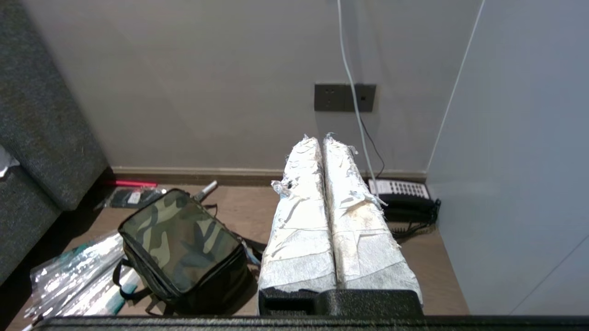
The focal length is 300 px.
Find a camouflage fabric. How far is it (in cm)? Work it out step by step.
Position in the image: (187, 242)
Edges: (154, 260), (205, 210)
Span in pixels = √((205 - 154)² + (260 - 210)²) = 71 px
Real span ≈ 17.9 cm
Distance from the camera = focal length · real span / span in pixels = 300 · 17.9 / 71 = 75.6 cm
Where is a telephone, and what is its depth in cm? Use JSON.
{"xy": [412, 208], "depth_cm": 96.7}
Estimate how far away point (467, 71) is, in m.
0.779
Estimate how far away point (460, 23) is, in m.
0.737
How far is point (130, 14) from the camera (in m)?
0.752
